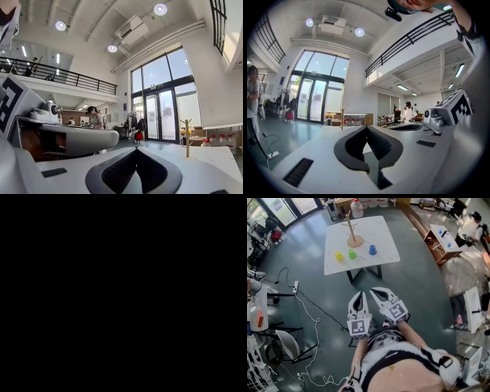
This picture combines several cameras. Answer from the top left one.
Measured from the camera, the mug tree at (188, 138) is 1.3 feet away.
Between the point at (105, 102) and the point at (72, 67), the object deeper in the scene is the point at (105, 102).
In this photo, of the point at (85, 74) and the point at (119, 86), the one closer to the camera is the point at (85, 74).
